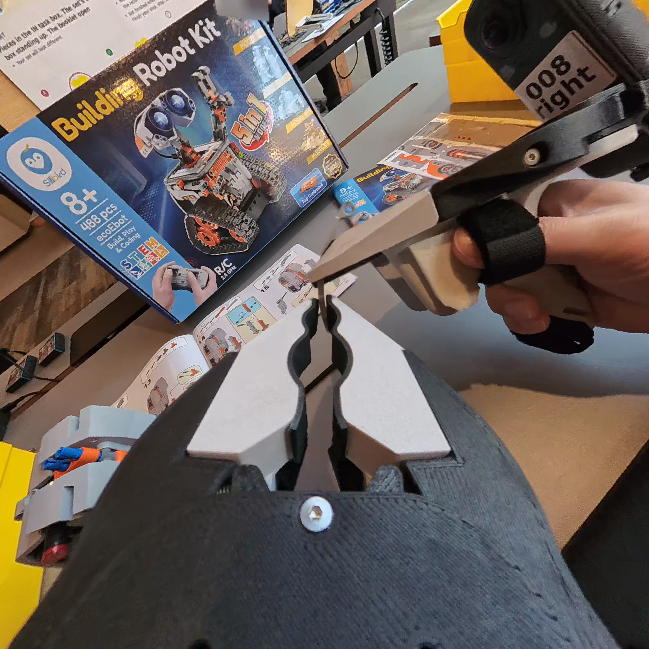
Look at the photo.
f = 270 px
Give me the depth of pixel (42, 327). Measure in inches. About 96.4 in
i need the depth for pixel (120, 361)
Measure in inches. About 15.1 in
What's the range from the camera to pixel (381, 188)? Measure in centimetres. About 36.9 cm
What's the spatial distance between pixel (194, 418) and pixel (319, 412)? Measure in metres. About 0.165 m
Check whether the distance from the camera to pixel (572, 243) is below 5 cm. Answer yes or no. No
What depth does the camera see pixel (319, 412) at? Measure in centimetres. About 22.7 cm
